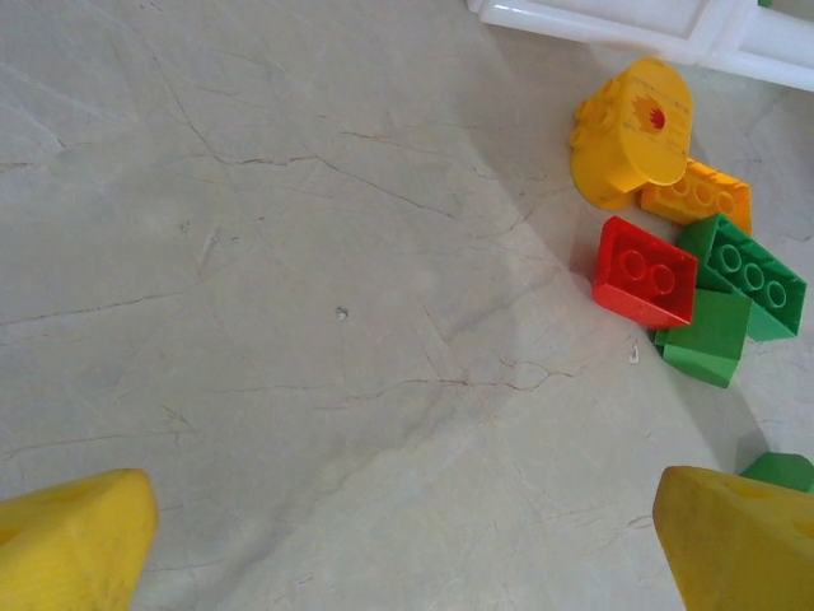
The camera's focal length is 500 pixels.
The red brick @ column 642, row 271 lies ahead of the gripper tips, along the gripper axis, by 4.9 inches.
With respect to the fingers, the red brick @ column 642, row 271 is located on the right.
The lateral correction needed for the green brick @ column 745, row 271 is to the right.
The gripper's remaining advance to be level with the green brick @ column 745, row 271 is 6.0 inches.
